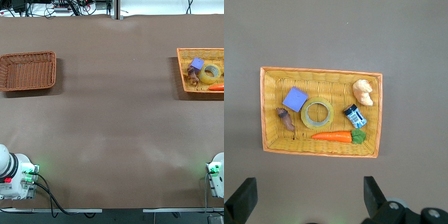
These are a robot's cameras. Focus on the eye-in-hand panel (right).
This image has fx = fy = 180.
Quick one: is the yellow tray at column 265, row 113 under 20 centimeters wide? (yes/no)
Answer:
No.
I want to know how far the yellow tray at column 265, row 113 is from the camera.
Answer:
That's 60.0 centimeters.
